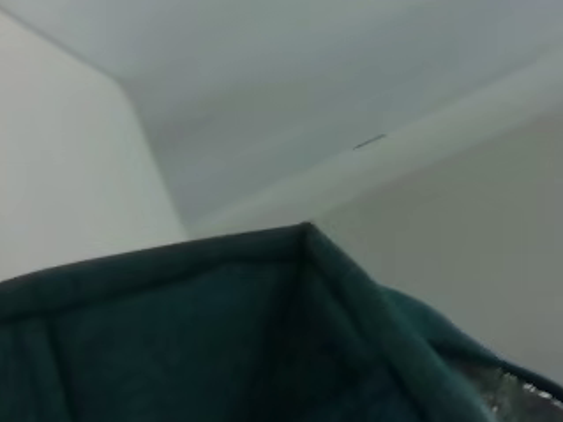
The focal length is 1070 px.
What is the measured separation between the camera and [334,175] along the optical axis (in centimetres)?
131.3

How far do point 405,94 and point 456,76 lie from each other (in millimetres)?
57

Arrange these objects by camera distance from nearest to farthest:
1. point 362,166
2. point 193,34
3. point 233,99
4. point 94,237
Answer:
point 94,237 → point 193,34 → point 233,99 → point 362,166

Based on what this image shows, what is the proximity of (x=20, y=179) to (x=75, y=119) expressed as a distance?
122mm

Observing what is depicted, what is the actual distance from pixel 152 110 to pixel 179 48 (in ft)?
0.375

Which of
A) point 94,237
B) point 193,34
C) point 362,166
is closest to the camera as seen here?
point 94,237

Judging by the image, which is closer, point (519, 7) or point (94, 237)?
point (94, 237)

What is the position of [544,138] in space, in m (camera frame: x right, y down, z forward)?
(0.358, -0.099, 1.462)

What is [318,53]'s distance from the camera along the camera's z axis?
0.882 m

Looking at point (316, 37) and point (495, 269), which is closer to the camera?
point (316, 37)

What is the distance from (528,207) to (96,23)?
2.988 ft

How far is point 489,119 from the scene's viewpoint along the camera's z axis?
135.2 cm

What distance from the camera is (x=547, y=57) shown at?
1.167 metres

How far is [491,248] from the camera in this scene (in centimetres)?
147.6

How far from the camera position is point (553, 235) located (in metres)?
1.464

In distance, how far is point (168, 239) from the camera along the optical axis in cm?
75.3

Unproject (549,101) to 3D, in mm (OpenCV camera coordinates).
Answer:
(350, -143, 1399)

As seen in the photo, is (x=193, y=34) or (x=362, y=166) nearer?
(x=193, y=34)

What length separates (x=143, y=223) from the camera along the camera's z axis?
28.04 inches

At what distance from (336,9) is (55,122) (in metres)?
0.260

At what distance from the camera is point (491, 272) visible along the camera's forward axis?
4.843 ft

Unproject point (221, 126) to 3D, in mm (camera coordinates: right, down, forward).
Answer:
(-54, -77, 973)

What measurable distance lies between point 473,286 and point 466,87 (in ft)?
1.328
